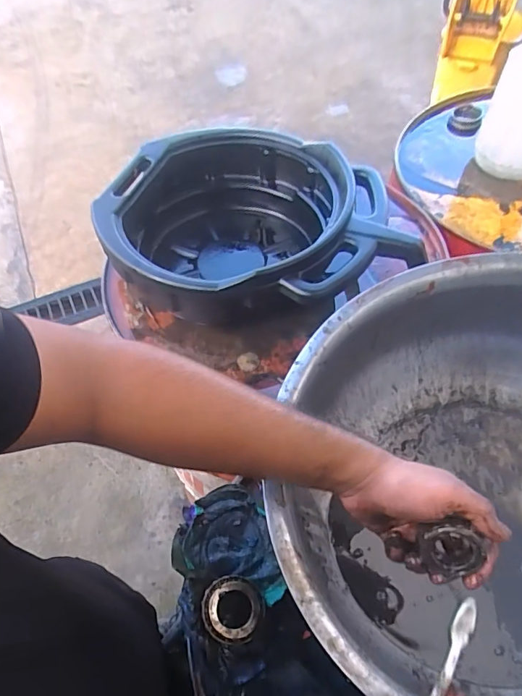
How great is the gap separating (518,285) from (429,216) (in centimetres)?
38.3

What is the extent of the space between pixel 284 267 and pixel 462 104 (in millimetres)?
845

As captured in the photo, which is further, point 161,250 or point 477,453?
point 161,250

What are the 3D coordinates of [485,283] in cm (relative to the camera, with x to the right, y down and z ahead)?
(26.3, -6.4, 58.8)

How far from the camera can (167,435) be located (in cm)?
33.2

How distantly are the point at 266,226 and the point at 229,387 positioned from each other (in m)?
0.64

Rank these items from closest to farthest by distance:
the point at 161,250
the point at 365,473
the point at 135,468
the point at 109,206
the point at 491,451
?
the point at 365,473, the point at 491,451, the point at 109,206, the point at 161,250, the point at 135,468

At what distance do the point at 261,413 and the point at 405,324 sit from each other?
31.9cm

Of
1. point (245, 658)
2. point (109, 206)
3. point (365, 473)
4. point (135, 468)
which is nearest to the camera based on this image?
point (365, 473)

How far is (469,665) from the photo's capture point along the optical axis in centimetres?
42.2

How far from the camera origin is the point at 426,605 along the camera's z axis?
1.515 ft

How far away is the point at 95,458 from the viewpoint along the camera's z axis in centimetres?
148.0

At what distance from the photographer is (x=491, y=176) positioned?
3.452ft

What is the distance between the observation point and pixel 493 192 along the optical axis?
3.480 feet

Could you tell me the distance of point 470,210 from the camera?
98.2cm

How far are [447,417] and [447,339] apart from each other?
4.08 inches

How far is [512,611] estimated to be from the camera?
1.526ft

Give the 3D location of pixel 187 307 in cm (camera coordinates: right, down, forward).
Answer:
(-11.5, -5.0, 69.4)

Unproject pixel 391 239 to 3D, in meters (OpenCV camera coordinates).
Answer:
(0.181, -0.140, 0.712)

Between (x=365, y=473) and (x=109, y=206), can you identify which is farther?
(x=109, y=206)

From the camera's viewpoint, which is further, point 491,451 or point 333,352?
point 491,451

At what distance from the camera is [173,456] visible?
0.35m

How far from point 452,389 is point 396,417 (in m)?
0.09
